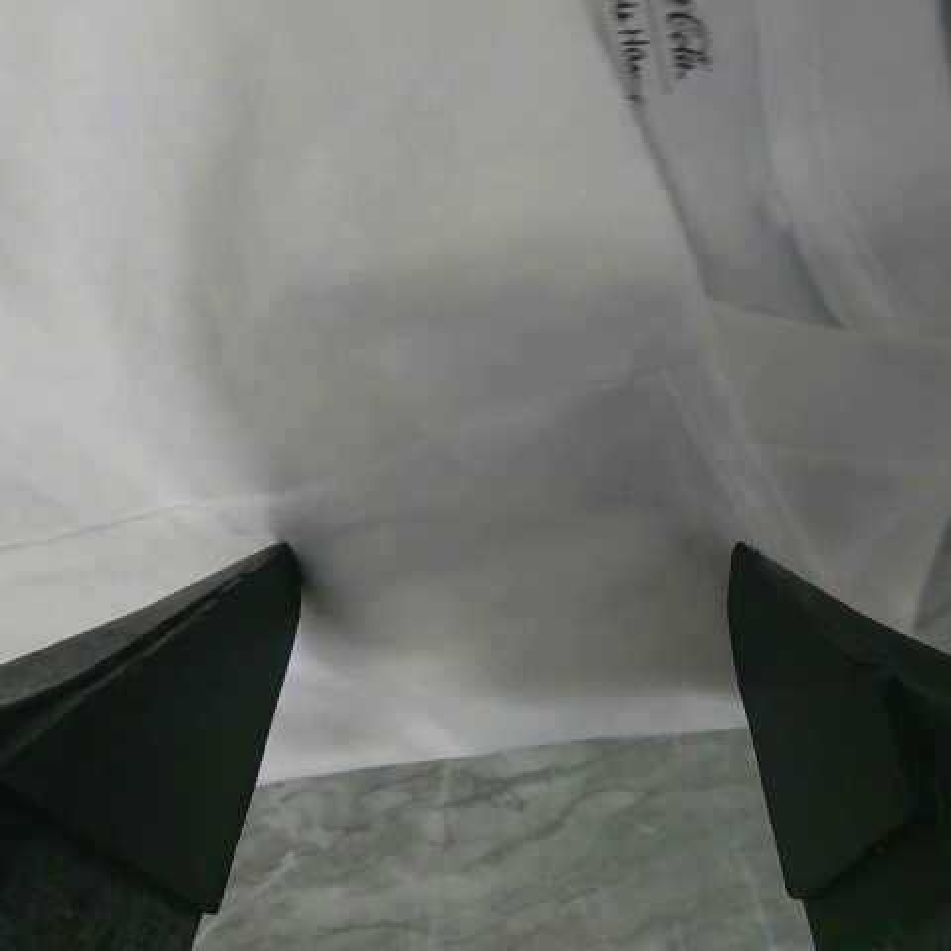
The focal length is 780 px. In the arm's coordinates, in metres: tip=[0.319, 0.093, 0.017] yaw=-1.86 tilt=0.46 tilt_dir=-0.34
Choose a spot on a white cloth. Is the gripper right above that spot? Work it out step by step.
White cloth: at (357, 282)
Where the gripper would land: (511, 552)
Error right in the picture ~ -0.025 m
Error up in the picture ~ 0.053 m
Picture right, in the arm's axes = (cos(yaw), sin(yaw)) = (cos(-1.86), sin(-1.86)) = (-0.285, -0.958)
Picture up, in the arm's axes = (-sin(yaw), cos(yaw)) = (0.958, -0.285)
Move = error right * picture right + error up * picture up = -0.025 * (-0.285, -0.958) + 0.053 * (0.958, -0.285) = (0.058, 0.009) m
Goal = tip + move = (0.319, 0.093) + (0.058, 0.009) = (0.377, 0.102) m
Length of the move = sqrt(0.058**2 + 0.009**2) = 0.059 m
Lined up (within 0.02 m)? 0.059 >= 0.02, so no
